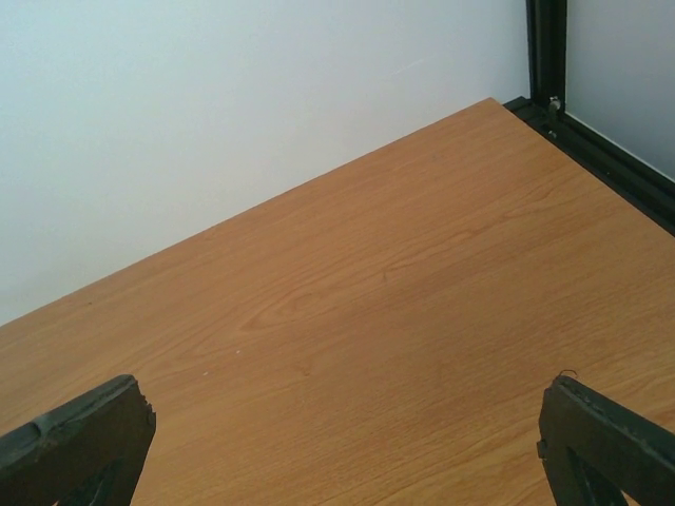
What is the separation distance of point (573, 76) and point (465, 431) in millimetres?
414

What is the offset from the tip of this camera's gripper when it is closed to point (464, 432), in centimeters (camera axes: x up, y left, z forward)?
(-8.3, -8.1, 17.0)

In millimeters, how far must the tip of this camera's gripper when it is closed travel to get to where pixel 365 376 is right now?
231

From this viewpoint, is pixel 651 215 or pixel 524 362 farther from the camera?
pixel 651 215

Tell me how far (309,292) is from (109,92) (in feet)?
0.939

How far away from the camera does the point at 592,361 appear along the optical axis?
265mm

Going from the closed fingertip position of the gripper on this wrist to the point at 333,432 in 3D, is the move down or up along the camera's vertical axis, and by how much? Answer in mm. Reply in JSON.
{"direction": "down", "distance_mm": 96}

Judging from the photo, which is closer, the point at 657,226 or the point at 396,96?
the point at 657,226

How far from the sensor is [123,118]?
0.433 metres

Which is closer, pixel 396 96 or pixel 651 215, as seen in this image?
pixel 651 215

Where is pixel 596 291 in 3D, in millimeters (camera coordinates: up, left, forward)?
(-28, -186, 295)

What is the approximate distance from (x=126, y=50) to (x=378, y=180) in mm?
286

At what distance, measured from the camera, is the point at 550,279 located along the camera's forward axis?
1.034 ft

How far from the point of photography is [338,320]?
363 millimetres

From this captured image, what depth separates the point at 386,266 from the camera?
386 mm

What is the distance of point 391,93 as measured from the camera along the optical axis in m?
0.478

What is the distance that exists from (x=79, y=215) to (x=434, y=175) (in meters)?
0.423

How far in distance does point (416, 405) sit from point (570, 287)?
0.473 feet

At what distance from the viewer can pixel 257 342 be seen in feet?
1.248

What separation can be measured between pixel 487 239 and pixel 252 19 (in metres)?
0.305

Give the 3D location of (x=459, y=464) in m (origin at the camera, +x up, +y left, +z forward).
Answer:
(-0.131, -0.075, 0.253)

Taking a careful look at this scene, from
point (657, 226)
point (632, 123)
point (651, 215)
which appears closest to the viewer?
point (657, 226)

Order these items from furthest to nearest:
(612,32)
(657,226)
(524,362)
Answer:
(612,32) > (657,226) > (524,362)

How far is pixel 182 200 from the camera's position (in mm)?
514

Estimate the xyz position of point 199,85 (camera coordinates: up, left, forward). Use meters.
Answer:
(0.173, 0.144, 0.427)

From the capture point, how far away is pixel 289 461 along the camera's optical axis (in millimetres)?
294

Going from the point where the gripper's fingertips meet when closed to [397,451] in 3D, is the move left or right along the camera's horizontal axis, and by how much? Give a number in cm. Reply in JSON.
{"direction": "right", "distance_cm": 3.8}
